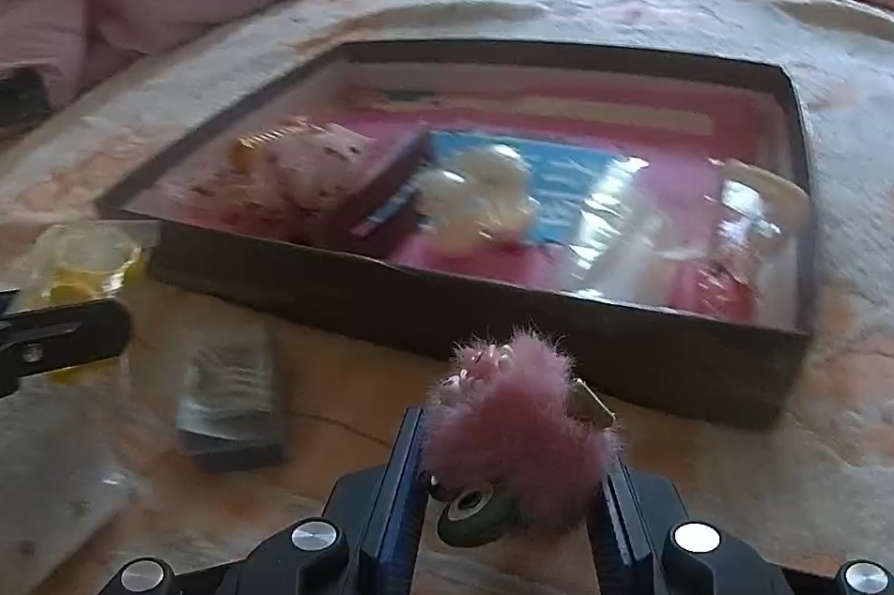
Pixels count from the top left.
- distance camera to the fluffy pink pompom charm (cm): 9
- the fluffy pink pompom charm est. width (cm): 3
